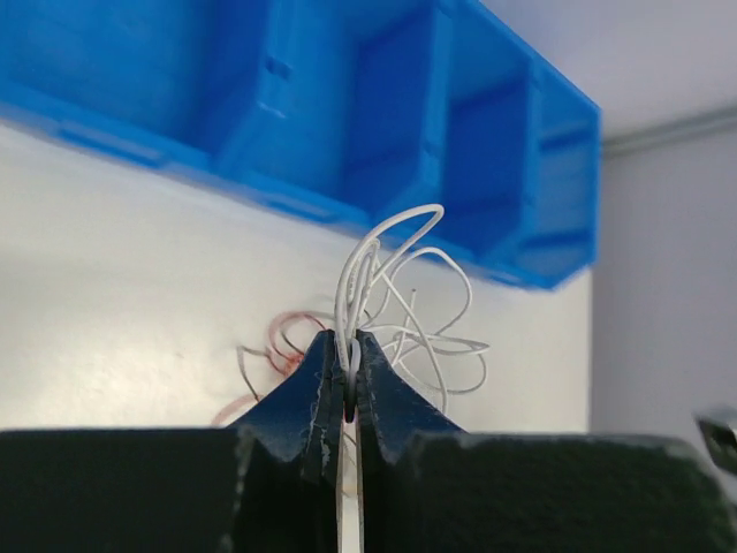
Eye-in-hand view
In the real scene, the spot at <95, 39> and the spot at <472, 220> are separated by 391 mm, point to point.
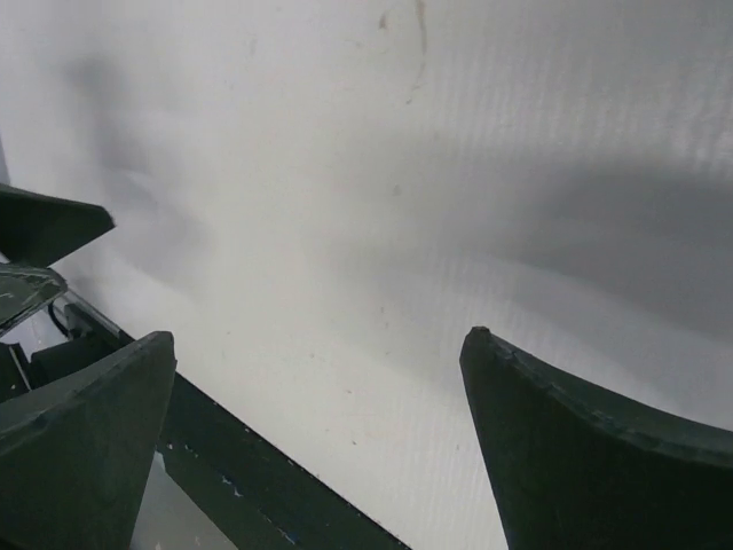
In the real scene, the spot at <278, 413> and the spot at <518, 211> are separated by 192 mm, point to point.
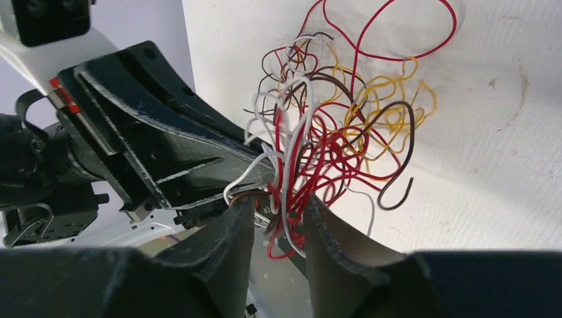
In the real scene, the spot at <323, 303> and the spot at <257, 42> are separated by 366 mm, point to point.
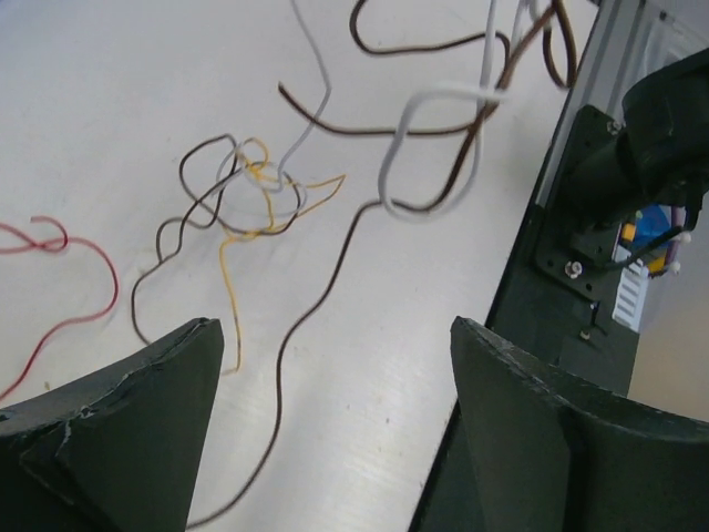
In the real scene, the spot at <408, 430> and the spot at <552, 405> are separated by 265 mm, point to point.
